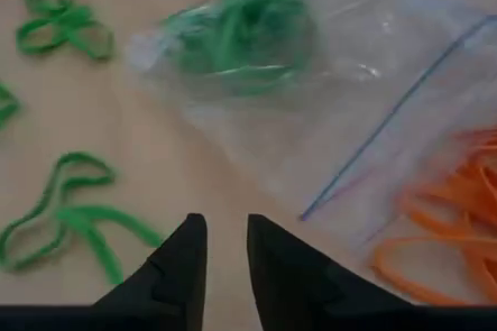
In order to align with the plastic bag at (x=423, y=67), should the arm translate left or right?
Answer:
Right.
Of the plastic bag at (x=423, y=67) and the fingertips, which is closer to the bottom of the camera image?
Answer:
The fingertips.
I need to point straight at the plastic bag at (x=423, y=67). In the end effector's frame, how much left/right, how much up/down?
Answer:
12.4 cm to the right, 3.7 cm up.
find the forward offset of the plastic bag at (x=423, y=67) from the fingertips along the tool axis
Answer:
Approximately 12.5 cm.
